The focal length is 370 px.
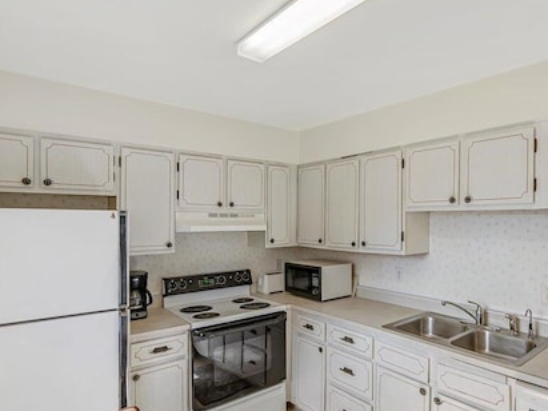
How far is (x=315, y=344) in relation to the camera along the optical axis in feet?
9.18

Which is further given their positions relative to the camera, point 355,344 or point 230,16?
point 355,344

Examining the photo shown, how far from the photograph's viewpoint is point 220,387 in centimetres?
267

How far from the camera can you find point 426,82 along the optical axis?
2.27 metres

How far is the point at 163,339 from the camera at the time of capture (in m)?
2.53

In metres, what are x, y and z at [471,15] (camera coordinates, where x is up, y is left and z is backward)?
(0.81, -0.84, -1.48)

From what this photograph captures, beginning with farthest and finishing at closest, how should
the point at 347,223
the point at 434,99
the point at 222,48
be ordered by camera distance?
1. the point at 347,223
2. the point at 434,99
3. the point at 222,48

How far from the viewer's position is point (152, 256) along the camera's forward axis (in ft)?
10.1

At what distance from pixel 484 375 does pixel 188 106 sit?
270cm

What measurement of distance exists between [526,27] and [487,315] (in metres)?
1.71

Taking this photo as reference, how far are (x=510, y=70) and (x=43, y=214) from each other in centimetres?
262

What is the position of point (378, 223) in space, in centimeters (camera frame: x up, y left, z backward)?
(-14, -81, -274)

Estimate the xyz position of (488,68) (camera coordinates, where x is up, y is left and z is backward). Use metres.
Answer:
(0.79, -1.25, -2.00)

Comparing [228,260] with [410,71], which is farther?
[228,260]

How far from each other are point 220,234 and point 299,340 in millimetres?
1164

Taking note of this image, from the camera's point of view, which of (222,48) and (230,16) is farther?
(222,48)

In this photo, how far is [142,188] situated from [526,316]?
8.87 ft

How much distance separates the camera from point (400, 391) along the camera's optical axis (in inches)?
84.2

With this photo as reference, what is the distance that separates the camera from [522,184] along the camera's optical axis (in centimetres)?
187

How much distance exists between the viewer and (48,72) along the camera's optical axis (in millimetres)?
2465

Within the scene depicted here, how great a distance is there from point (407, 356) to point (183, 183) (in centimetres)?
203

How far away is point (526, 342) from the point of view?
1.96m

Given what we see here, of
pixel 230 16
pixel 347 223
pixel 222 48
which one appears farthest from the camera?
pixel 347 223
